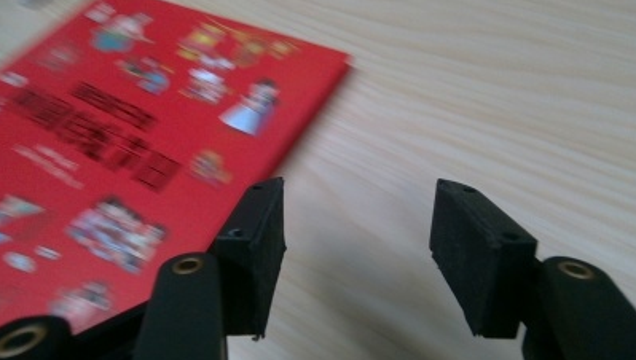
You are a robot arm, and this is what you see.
Between the spot at (201, 147) and the spot at (397, 254), the lens is nearest to the spot at (397, 254).
The camera is separated from the spot at (48, 61) by 19.0 centimetres.
The spot at (525, 300) is at a depth of 6.8 centimetres.
Between the spot at (319, 289) and the spot at (526, 80), the nearer to the camera turns out to be the spot at (319, 289).
From the lens, the spot at (348, 161) is about 14.4 centimetres away.
The spot at (48, 61) lies at a distance from the spot at (526, 80) of about 24.4 centimetres.
